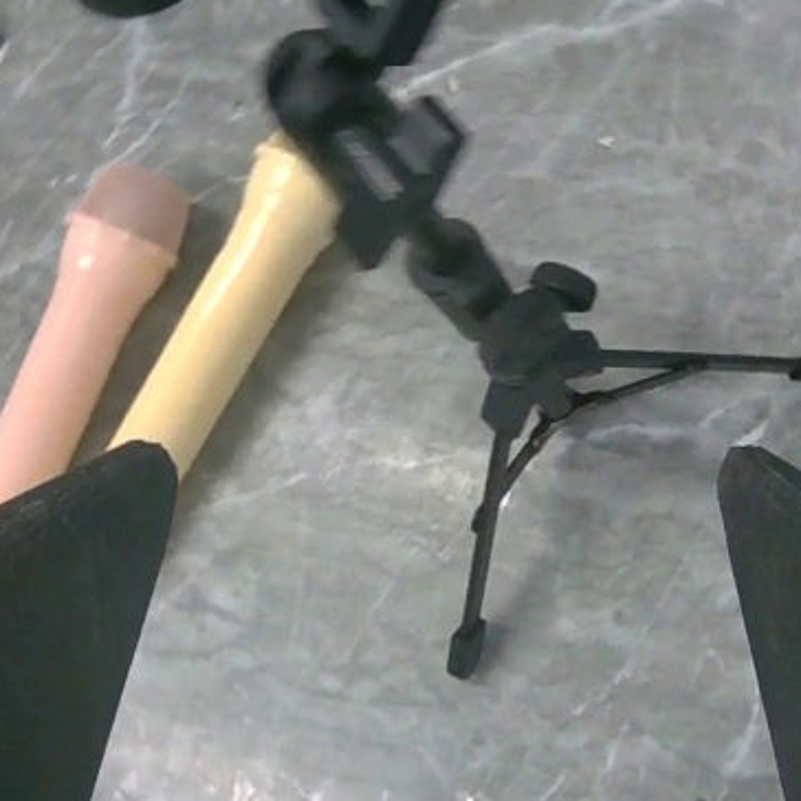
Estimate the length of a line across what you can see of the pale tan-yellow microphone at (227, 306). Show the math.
Actual size: about 3.4 cm
Opposite edges: (196, 290), (271, 328)
Size in the image = sqrt((271 - 196)^2 + (328 - 290)^2) = 84 px
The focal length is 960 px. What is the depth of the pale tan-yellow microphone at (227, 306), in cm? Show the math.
Distance = focal length * actual size / size in the image = 960 * 3.4 / 84 = 38.9 cm
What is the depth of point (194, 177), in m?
0.449
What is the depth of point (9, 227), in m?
0.470
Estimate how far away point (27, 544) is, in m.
0.102
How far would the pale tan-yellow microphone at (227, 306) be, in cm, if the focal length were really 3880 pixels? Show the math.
Distance = focal length * actual size / size in the image = 3880 * 3.4 / 84 = 157.0 cm
